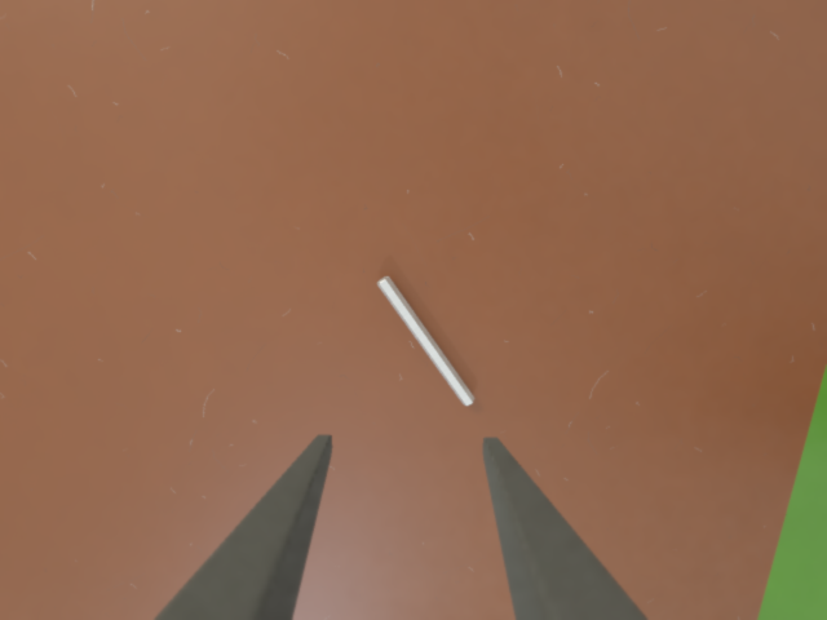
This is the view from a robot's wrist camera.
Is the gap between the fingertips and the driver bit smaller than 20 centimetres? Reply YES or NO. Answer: YES
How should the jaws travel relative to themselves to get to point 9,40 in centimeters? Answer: 13.8 centimetres left, 10.3 centimetres up, 8.8 centimetres forward
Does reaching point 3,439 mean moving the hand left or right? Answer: left
